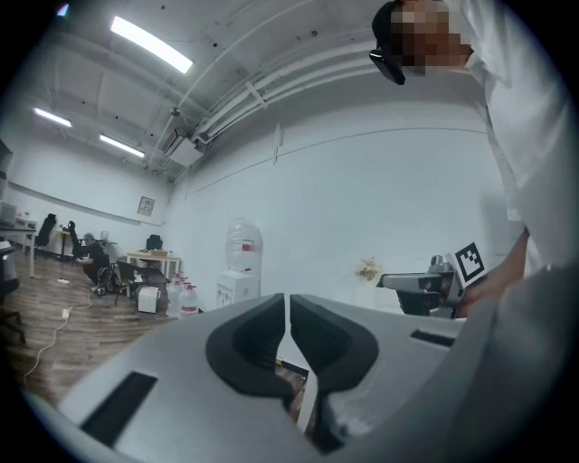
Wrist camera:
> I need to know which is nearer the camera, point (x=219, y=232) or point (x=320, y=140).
Point (x=320, y=140).
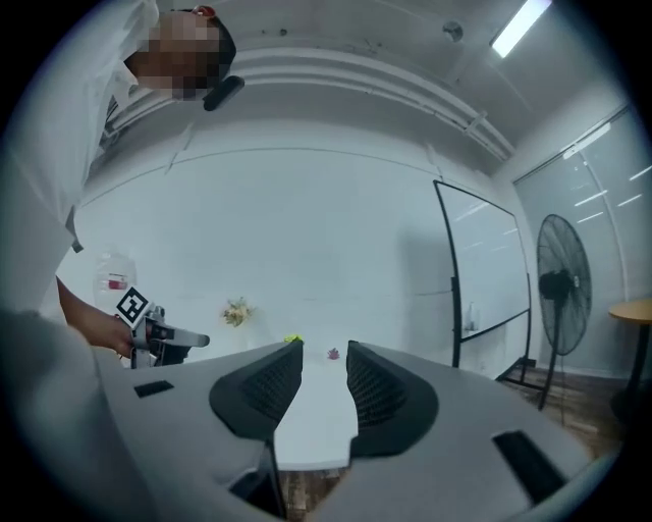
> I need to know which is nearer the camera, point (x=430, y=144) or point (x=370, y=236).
Point (x=370, y=236).
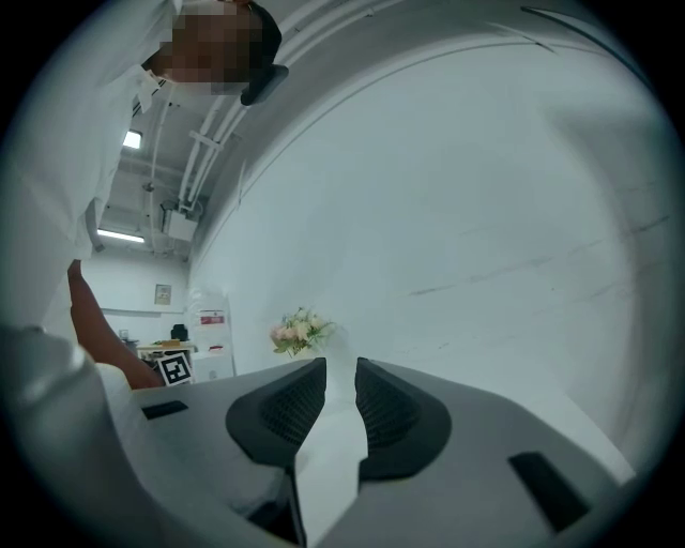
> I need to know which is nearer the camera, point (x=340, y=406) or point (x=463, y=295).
Point (x=463, y=295).
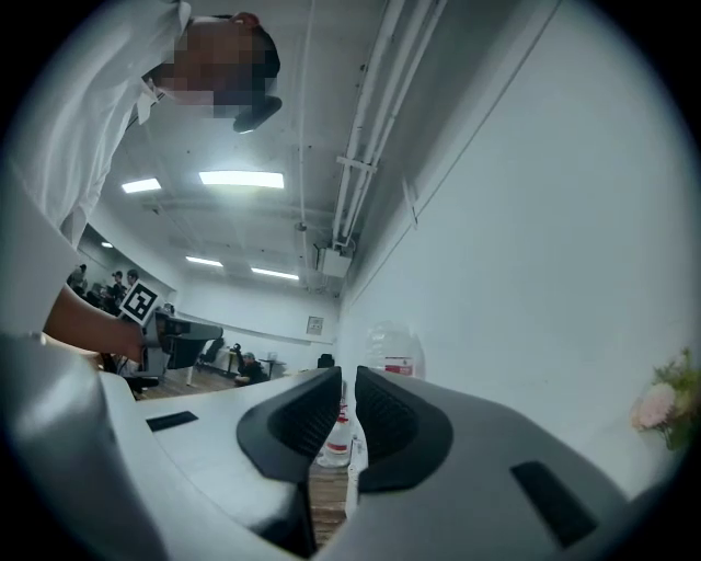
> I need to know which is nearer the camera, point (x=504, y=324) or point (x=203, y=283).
Point (x=504, y=324).
